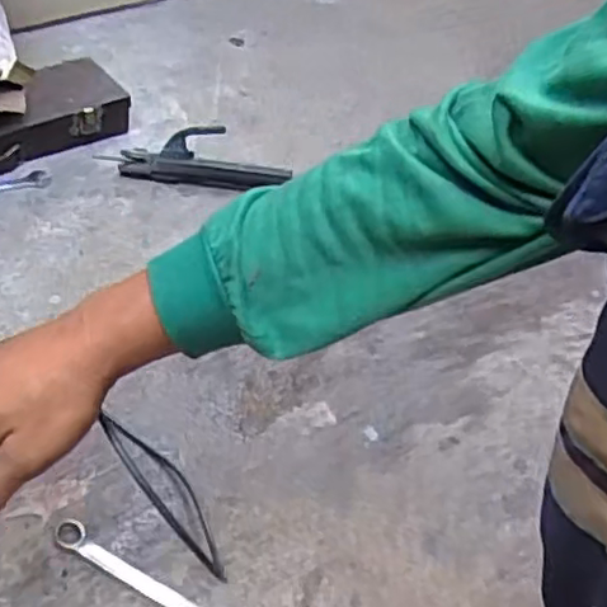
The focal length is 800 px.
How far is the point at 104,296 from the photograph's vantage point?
437 mm

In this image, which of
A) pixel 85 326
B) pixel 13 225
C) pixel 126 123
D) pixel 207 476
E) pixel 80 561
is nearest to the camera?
pixel 85 326

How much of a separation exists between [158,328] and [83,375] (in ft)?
0.154

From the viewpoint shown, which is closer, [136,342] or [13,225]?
[136,342]

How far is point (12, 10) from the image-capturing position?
3.752 feet

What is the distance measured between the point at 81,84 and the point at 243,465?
531mm

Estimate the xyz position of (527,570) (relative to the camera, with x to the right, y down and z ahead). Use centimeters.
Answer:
(16.4, 19.7, 63.7)

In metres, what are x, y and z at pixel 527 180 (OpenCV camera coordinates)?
(0.091, -0.052, 0.341)

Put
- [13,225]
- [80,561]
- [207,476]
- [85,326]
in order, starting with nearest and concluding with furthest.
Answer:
1. [85,326]
2. [80,561]
3. [207,476]
4. [13,225]

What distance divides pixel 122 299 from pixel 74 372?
0.047m

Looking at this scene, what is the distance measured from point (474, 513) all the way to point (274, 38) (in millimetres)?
834

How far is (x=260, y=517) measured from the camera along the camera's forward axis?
0.622 meters

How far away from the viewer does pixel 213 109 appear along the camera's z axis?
105.3cm

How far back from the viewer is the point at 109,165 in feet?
2.950

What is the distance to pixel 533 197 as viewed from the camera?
34.5 centimetres

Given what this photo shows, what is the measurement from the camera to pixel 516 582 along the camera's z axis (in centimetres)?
62.9

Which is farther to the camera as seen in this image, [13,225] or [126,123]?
[126,123]

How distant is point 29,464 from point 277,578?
0.245m

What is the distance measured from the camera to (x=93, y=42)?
1142mm

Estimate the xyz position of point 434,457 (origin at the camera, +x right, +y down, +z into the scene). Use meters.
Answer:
(0.106, 0.127, 0.695)

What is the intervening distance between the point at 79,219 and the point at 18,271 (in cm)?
9.9

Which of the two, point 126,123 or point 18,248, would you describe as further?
point 126,123

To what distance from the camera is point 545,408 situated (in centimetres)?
74.4
